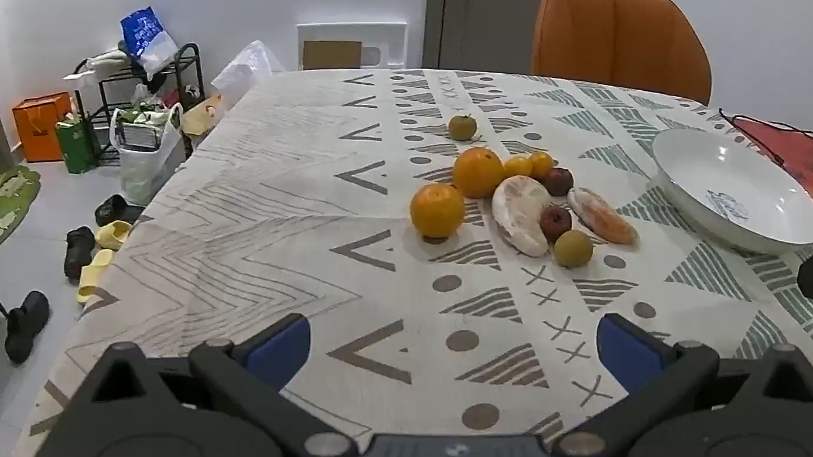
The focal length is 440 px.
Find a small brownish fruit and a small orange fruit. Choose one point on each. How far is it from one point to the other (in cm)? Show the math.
Small brownish fruit: pixel (572, 249), depth ≈ 28.7 cm
Small orange fruit: pixel (436, 207), depth ≈ 29.2 cm
Offset across the image ≈ 9.6 cm
Depth offset = 29.2 − 28.7 = 0.5 cm
Distance = √(offset across the image² + depth offset²) = √(9.6² + 0.5²) = 9.6 cm
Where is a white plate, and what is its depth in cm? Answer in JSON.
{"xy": [722, 183], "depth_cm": 41.1}
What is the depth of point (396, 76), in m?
0.566
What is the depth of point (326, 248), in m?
0.282
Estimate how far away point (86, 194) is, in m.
1.380
